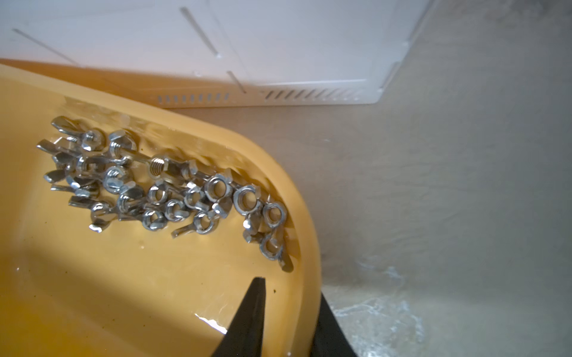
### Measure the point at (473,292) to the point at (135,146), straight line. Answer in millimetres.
approx 230 mm

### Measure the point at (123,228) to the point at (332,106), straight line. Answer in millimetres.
approx 181 mm

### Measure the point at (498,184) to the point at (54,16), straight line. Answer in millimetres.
approx 224 mm

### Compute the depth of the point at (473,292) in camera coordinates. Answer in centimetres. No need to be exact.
Close to 11 cm.

